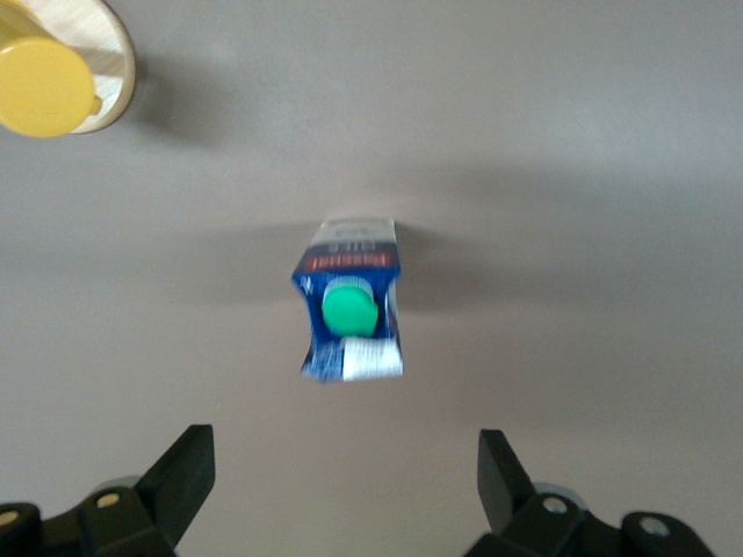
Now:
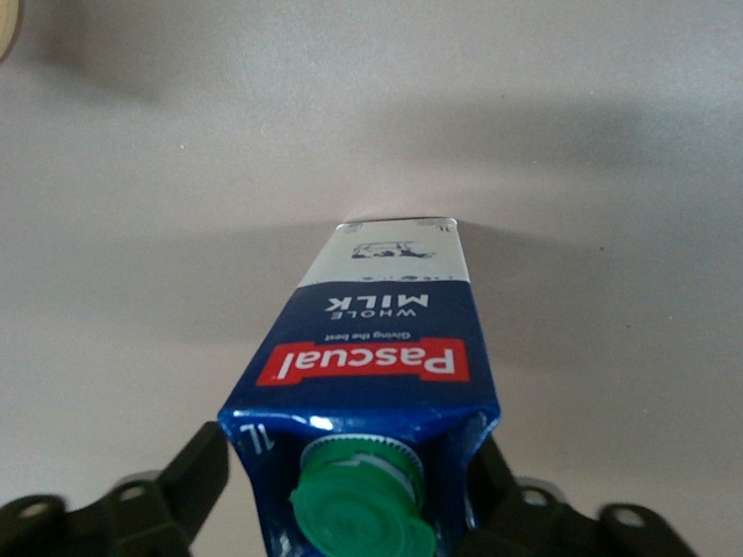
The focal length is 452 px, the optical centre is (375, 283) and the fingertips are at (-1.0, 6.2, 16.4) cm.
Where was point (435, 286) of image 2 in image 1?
[378, 244]
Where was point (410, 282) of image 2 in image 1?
[366, 241]
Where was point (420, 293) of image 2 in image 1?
[372, 244]
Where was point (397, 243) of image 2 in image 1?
[358, 231]
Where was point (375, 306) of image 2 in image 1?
[351, 249]
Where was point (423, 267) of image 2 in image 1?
[373, 236]
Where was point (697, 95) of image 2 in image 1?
[544, 159]
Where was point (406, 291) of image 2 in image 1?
[365, 244]
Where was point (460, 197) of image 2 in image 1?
[395, 209]
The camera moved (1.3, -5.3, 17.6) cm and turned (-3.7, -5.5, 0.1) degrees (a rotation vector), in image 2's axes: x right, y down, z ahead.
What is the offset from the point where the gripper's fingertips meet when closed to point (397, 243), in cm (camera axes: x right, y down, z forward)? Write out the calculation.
In image 1: (358, 231)
Lens distortion: small
Without the rotation = (358, 231) rotated by (3.7, 5.5, -0.1) degrees = (401, 201)
Parallax in y = 201 - 243 = -42 px
Pixels from centre = 201 - 283 = -82 px
Depth = (focal length * move down - pixels from centre * move ahead) / parallax = (452 * (-5.3) - (-82) * 17.6) / (-42) = (-2395.6 - (-1443.2)) / (-42) = -952.4 / (-42) = 22.7 cm
Right of the camera = (x - centre x) * depth / focal length = (397 - 375) * 22.7 / 452 = 1.1 cm
Down from the camera = (y - centre y) * depth / focal length = (243 - 283) * 22.7 / 452 = -2.0 cm
From the fingertips = (right, down, depth) - fingertips = (1.1, -2.0, 22.7) - (-1.0, 6.2, 16.4) = (2.1, -8.2, 6.3) cm
Between the fingers? no
